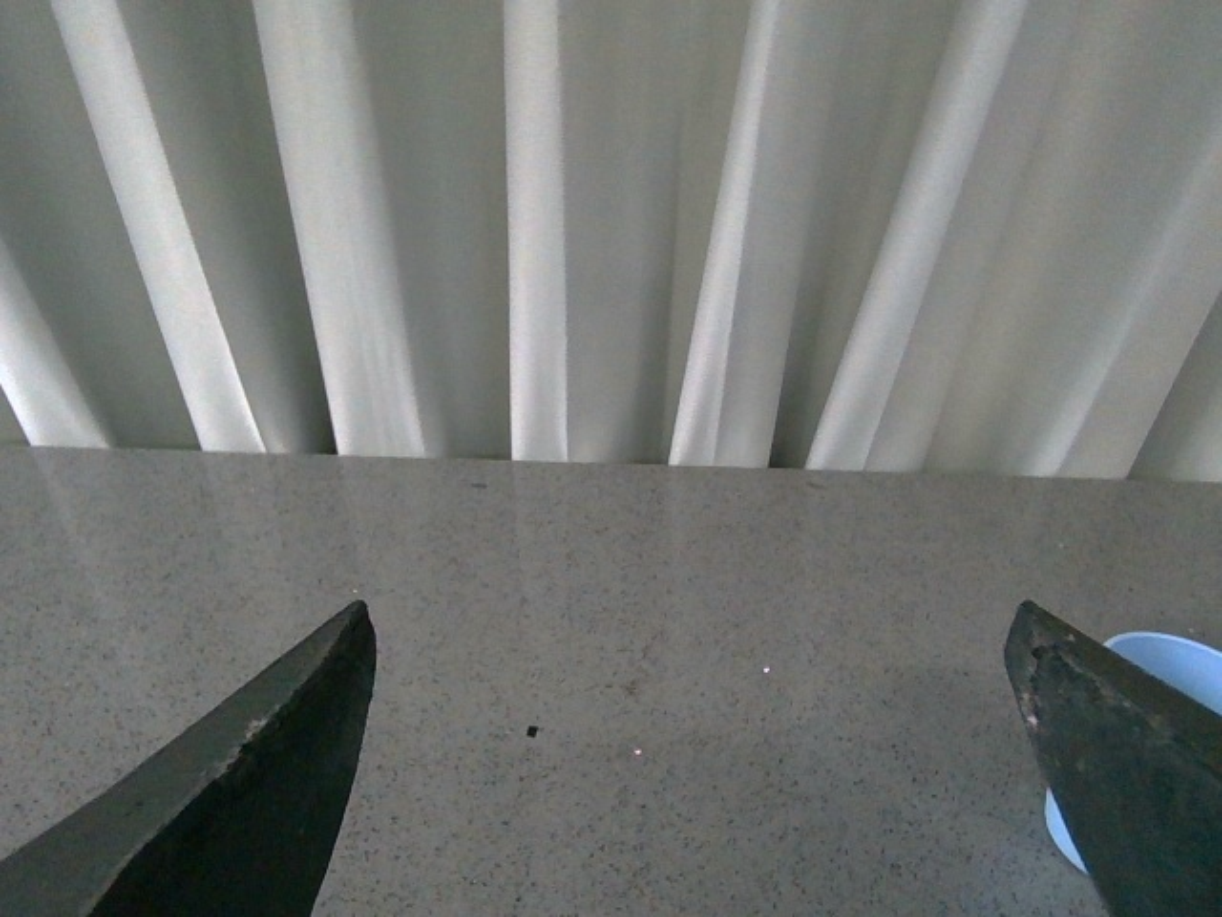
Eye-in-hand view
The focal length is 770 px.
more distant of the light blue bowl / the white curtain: the white curtain
